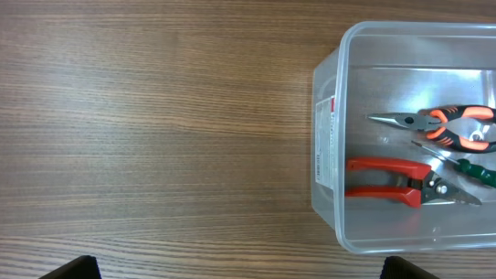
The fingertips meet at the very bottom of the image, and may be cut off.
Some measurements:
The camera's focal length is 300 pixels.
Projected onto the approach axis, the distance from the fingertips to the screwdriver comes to 0.232 m.
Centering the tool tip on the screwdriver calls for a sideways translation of 0.290 m to the right.
